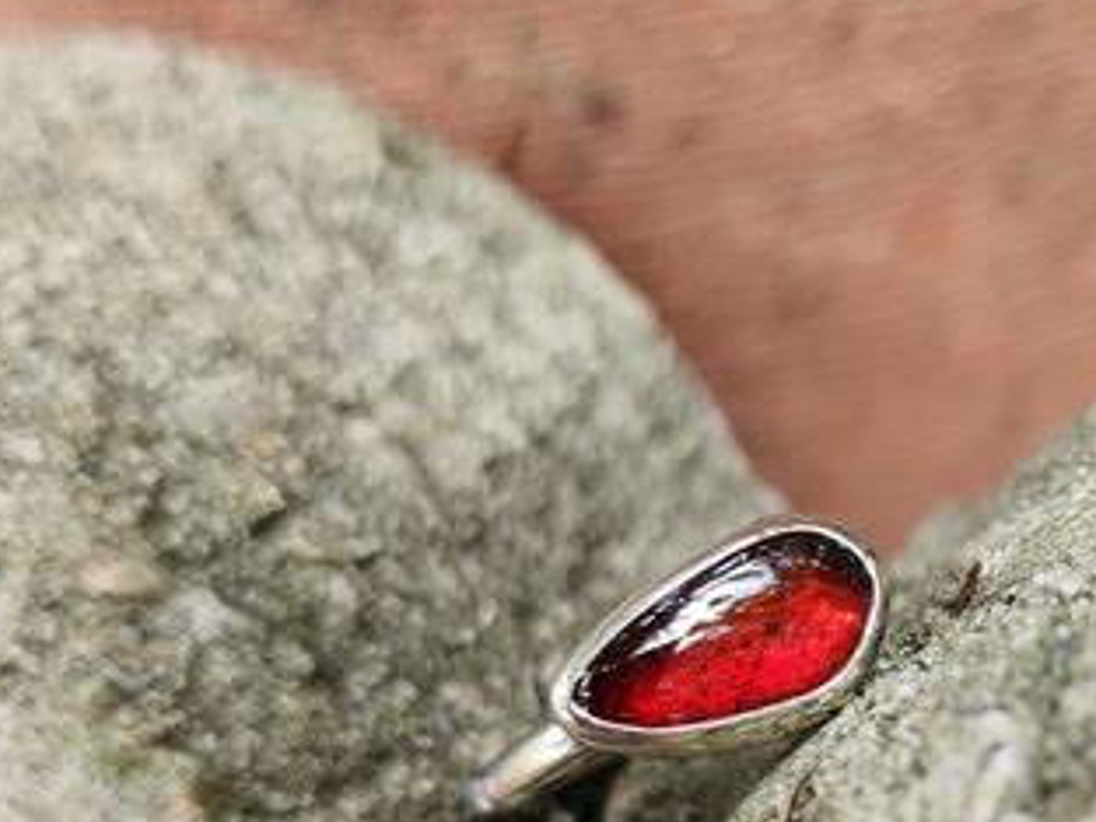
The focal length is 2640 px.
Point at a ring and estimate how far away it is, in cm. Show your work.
Pixel: (705, 659)
Opposite edges: (470, 792), (877, 564)
Size in pixels = √((877 - 470)² + (792 - 564)²) = 467 px
True size ≈ 2.0 cm
Distance from the camera = focal length · true size / size in pixels = 2640 · 2.0 / 467 = 11.3 cm
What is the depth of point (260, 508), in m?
0.12
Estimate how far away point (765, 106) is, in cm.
15.6
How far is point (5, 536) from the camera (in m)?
0.11
